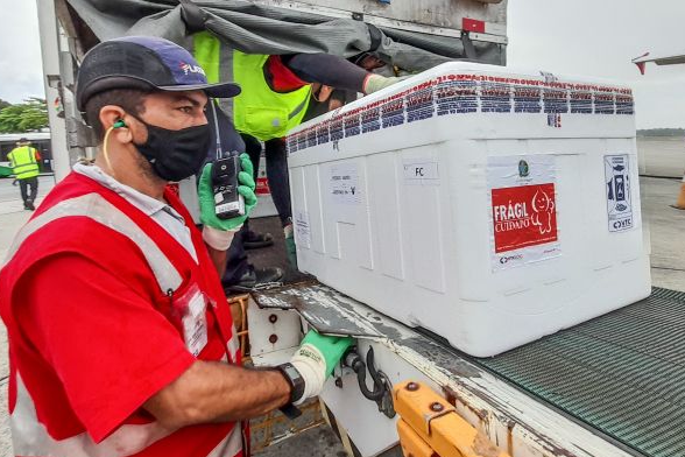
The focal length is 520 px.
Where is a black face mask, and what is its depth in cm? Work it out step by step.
Pixel: (175, 150)
Opposite edges: (138, 150), (209, 149)
Size in the image = sqrt((209 - 138)**2 + (150 - 149)**2) = 71 px
True size ~ 12.3 cm
Distance = focal length * true size / size in the image = 520 * 12.3 / 71 = 90.1 cm
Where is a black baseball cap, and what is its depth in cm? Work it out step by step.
Pixel: (143, 69)
Opposite edges: (80, 65), (238, 84)
Size in the image = sqrt((238 - 80)**2 + (84 - 65)**2) = 159 px
True size ~ 26.2 cm
Distance = focal length * true size / size in the image = 520 * 26.2 / 159 = 85.7 cm
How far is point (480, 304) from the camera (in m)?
0.878
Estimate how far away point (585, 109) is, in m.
1.010
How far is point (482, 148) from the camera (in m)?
0.873
